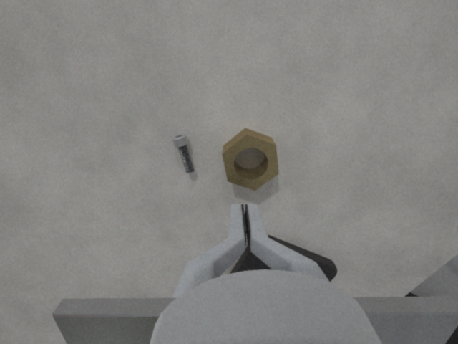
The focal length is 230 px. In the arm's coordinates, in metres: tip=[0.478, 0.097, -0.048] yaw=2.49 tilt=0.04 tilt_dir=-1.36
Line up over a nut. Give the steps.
Nut: at (254, 173)
Where the gripper would land: (242, 187)
Offset right in the image ~ 0.006 m
Offset up in the image ~ 0.015 m
Image right, in the arm's axes = (cos(yaw), sin(yaw)) = (cos(2.49), sin(2.49)) = (-0.795, 0.606)
Image up, in the arm's axes = (-sin(yaw), cos(yaw)) = (-0.606, -0.795)
Move = offset right * image right + offset up * image up = 0.006 * (-0.795, 0.606) + 0.015 * (-0.606, -0.795) = (-0.014, -0.008) m
Target = tip + move = (0.478, 0.097) + (-0.014, -0.008) = (0.464, 0.089) m
Distance to move = sqrt((-0.014)**2 + (-0.008)**2) = 0.016 m
Lined up already (within 0.02 m)? 0.016 < 0.02, so yes
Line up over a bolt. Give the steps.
Bolt: at (184, 152)
Where the gripper would land: (242, 187)
Offset right in the image ~ -0.039 m
Offset up in the image ~ 0.028 m
Image right, in the arm's axes = (cos(yaw), sin(yaw)) = (cos(2.49), sin(2.49)) = (-0.795, 0.606)
Image up, in the arm's axes = (-sin(yaw), cos(yaw)) = (-0.606, -0.795)
Move = offset right * image right + offset up * image up = -0.039 * (-0.795, 0.606) + 0.028 * (-0.606, -0.795) = (0.014, -0.046) m
Target = tip + move = (0.478, 0.097) + (0.014, -0.046) = (0.492, 0.051) m
Distance to move = sqrt(0.014**2 + (-0.046)**2) = 0.048 m
Lined up already (within 0.02 m)? 0.048 >= 0.02, so no
